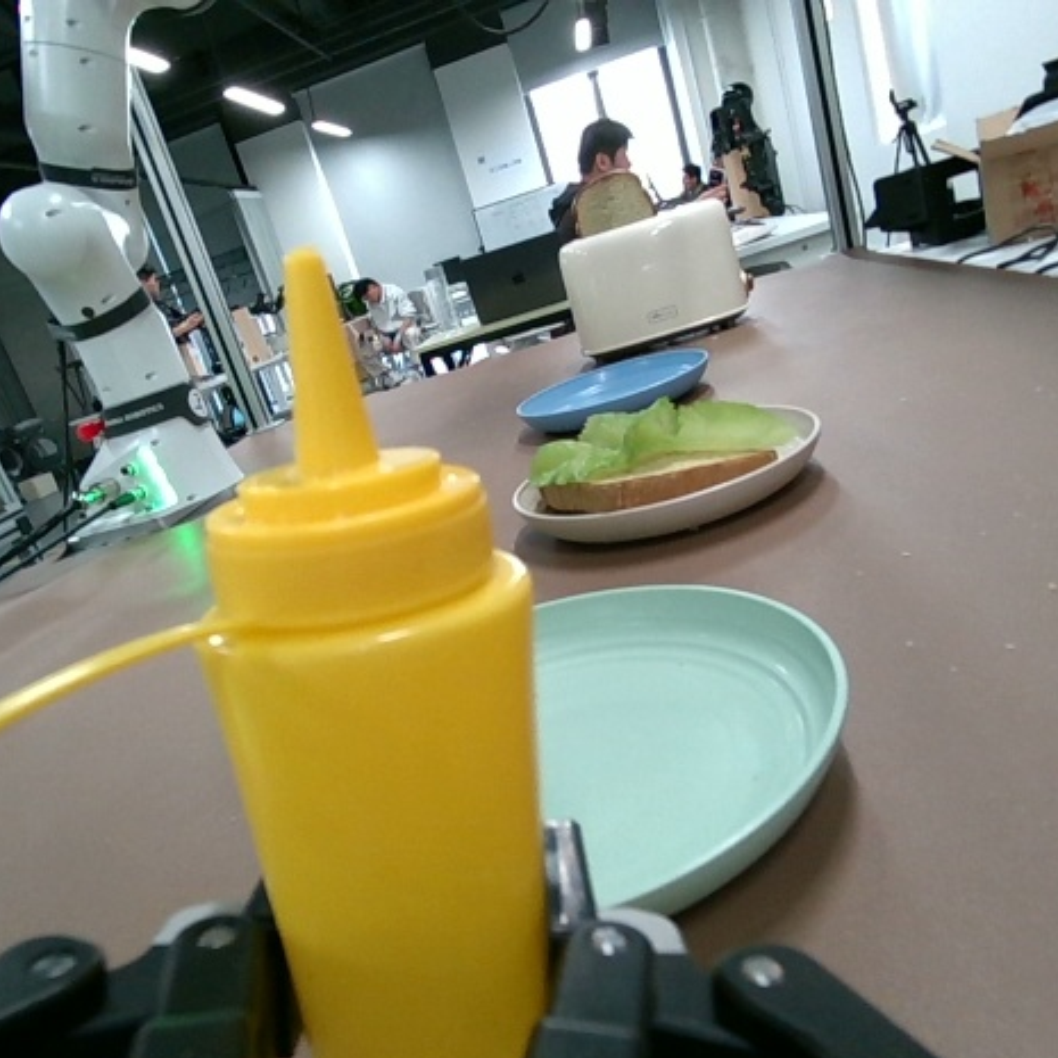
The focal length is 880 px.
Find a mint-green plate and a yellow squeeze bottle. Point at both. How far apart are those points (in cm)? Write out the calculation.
Mint-green plate: at (692, 704), depth ≈ 31.6 cm
Yellow squeeze bottle: at (369, 654), depth ≈ 9.4 cm
Offset in the image plane ≈ 9.4 cm
Depth offset = 31.6 − 9.4 = 22.2 cm
Distance = √(offset in the image plane² + depth offset²) = √(9.4² + 22.2²) = 24.1 cm
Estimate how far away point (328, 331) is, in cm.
9.7
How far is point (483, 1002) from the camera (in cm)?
11.3
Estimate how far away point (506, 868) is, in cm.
11.2
